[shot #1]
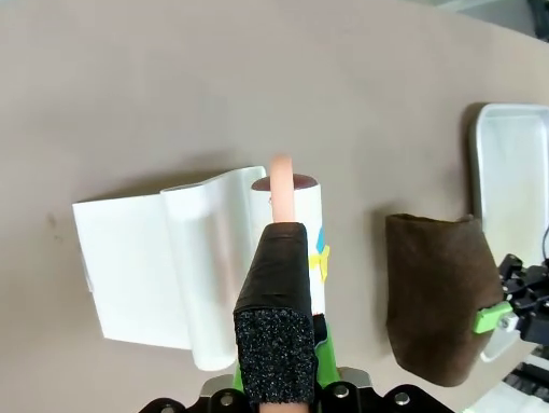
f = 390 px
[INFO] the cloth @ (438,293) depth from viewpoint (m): 0.325
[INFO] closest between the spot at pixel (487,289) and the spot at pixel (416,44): spot at pixel (487,289)
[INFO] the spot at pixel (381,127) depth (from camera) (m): 0.379
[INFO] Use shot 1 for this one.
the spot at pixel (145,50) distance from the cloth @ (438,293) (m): 0.315
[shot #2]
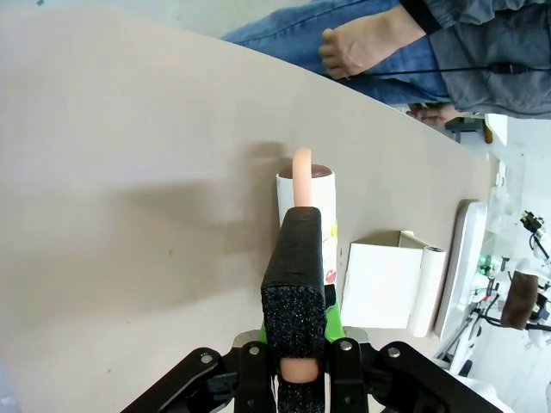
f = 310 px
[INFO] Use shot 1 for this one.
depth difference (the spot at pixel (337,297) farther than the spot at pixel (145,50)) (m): 0.105
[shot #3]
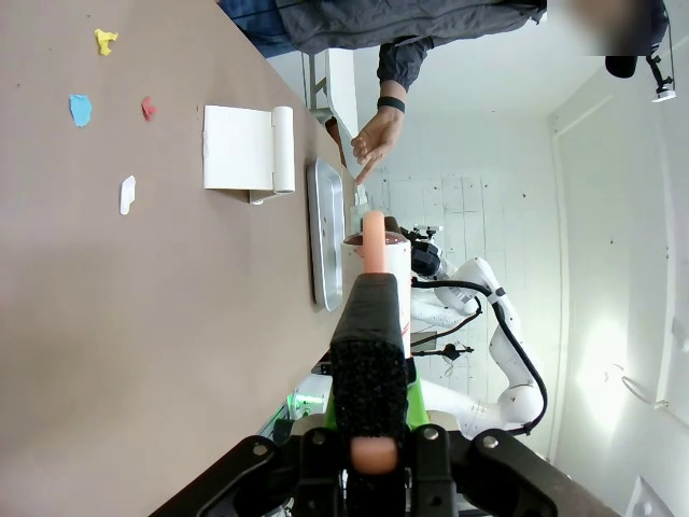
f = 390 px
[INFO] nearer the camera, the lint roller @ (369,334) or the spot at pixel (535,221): lint roller @ (369,334)
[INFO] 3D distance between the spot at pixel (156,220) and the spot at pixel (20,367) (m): 0.194
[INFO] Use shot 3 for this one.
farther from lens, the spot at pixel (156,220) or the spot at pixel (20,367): spot at pixel (156,220)
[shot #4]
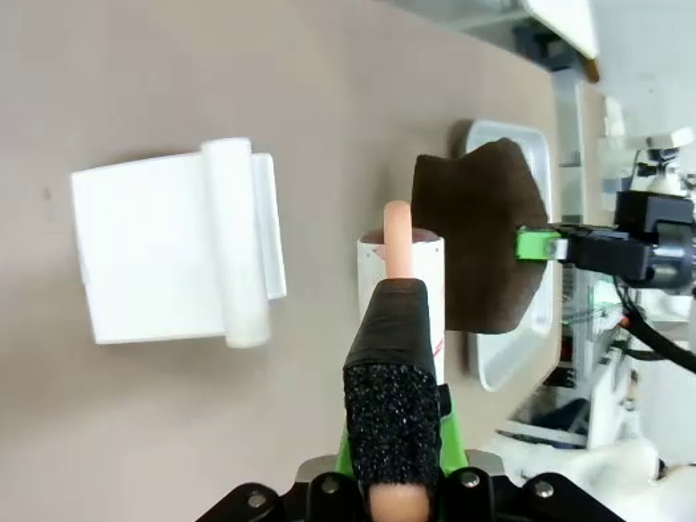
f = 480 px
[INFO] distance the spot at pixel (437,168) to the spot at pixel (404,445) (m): 0.358
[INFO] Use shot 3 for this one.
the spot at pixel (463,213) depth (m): 4.068
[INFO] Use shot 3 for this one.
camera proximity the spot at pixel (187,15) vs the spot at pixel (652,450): spot at pixel (187,15)
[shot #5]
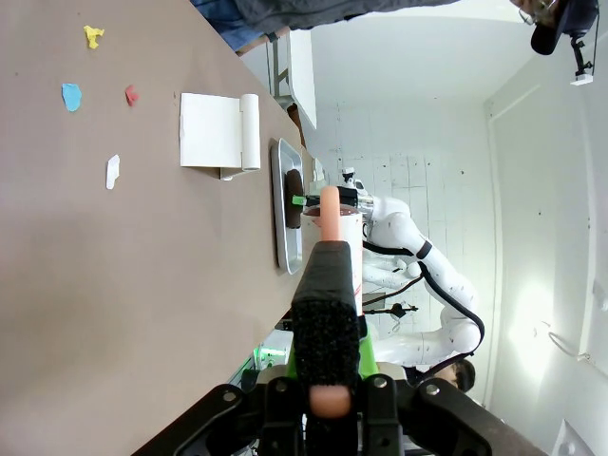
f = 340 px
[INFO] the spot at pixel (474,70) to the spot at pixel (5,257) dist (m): 3.601
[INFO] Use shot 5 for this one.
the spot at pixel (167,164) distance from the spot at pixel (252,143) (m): 0.123
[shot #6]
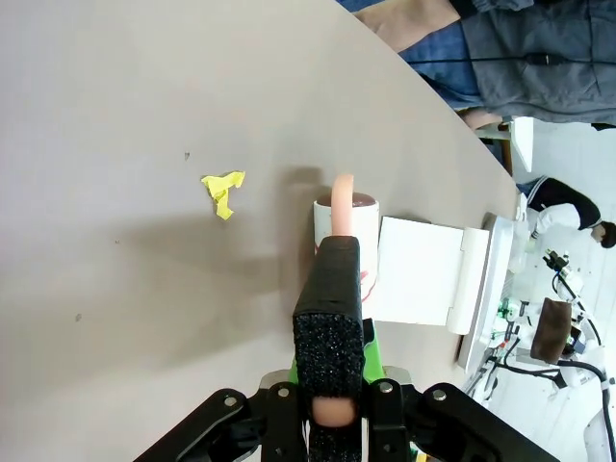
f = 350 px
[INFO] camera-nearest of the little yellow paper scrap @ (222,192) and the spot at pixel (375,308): little yellow paper scrap @ (222,192)
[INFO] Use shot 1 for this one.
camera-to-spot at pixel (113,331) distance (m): 0.258
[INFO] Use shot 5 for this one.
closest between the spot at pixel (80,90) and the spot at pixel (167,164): spot at pixel (80,90)
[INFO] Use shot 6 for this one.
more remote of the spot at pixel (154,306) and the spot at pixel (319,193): spot at pixel (319,193)
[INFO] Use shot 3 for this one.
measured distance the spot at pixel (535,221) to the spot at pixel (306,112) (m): 3.634
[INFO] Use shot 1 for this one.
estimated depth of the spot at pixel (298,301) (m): 0.116
